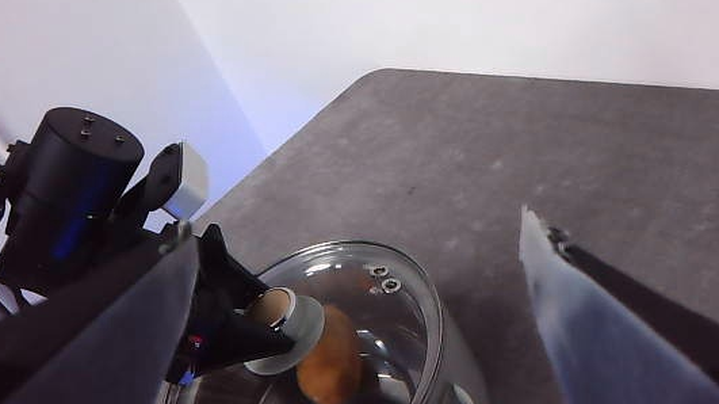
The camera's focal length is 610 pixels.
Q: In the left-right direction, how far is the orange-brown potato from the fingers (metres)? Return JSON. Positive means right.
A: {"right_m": -0.026}
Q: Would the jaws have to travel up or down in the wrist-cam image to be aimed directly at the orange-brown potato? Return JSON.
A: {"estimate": "down"}
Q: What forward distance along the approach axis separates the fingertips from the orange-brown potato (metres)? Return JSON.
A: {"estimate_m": 0.276}
